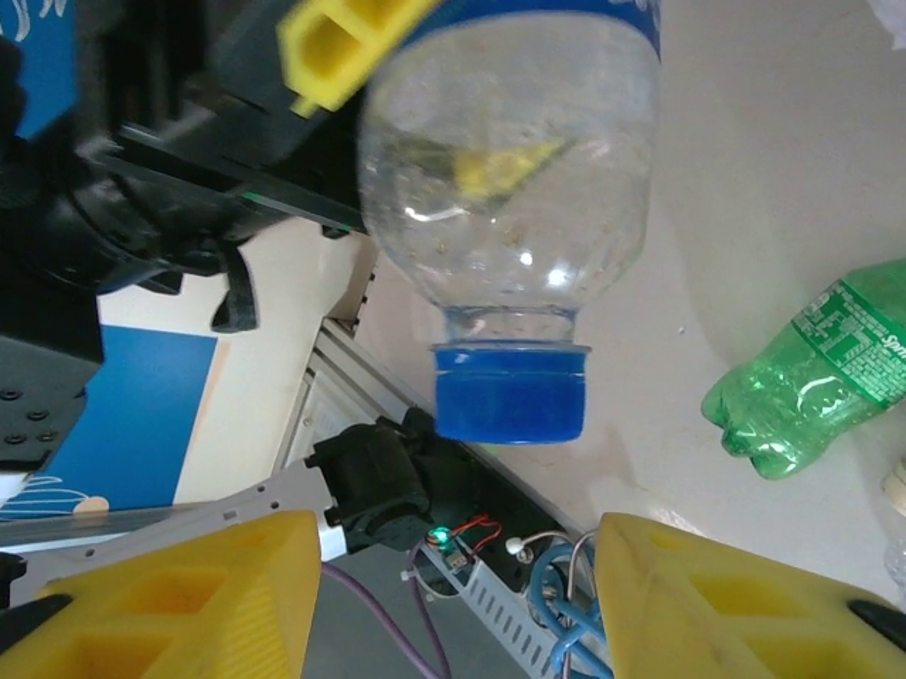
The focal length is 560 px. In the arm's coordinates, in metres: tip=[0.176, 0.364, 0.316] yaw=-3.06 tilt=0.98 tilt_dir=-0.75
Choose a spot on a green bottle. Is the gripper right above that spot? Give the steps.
Green bottle: pixel (831, 371)
Spot straight below the gripper: (849, 476)
Error right in the picture ≈ 0.009 m (as if seen from straight overhead; perspective puts the point's pixel left of the landing spot)
Error up in the picture ≈ 0.052 m
Picture right, in the arm's axes = (cos(yaw), sin(yaw)) = (cos(-3.06), sin(-3.06)) = (-0.997, -0.082)
Picture up, in the arm's axes = (-sin(yaw), cos(yaw)) = (0.082, -0.997)
Move = error right × picture right + error up × picture up = 0.009 × (-0.997, -0.082) + 0.052 × (0.082, -0.997) = (-0.005, -0.053) m
New position = tip + move = (0.176, 0.364) + (-0.005, -0.053) = (0.171, 0.311) m
Distance to move = √((-0.005)² + (-0.053)²) = 0.053 m
Lined up (within 0.02 m)? 0.053 ≥ 0.02, so no
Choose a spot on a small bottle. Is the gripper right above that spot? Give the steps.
Small bottle: pixel (507, 120)
Spot straight below the gripper: (849, 476)
Error right in the picture ≈ 0.011 m (as if seen from straight overhead; perspective puts the point's pixel left of the landing spot)
Error up in the picture ≈ 0.074 m
Picture right, in the arm's axes = (cos(yaw), sin(yaw)) = (cos(-3.06), sin(-3.06)) = (-0.997, -0.082)
Picture up, in the arm's axes = (-sin(yaw), cos(yaw)) = (0.082, -0.997)
Move = error right × picture right + error up × picture up = 0.011 × (-0.997, -0.082) + 0.074 × (0.082, -0.997) = (-0.005, -0.075) m
New position = tip + move = (0.176, 0.364) + (-0.005, -0.075) = (0.171, 0.289) m
Distance to move = √((-0.005)² + (-0.075)²) = 0.075 m
Lined up (within 0.02 m)? 0.075 ≥ 0.02, so no
